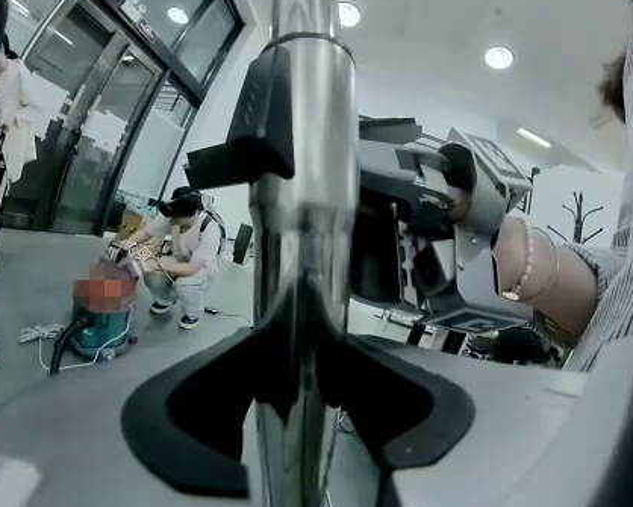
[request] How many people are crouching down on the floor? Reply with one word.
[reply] One
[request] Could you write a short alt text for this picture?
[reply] A shiny metal tube stands close to the camera while a person crouches beside a vacuum-like machine in a bright room.
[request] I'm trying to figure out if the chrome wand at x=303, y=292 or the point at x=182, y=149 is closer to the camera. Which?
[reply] The chrome wand at x=303, y=292.
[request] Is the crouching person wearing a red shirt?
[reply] No, it's a light-colored shirt.
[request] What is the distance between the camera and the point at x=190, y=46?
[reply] 2.26m.
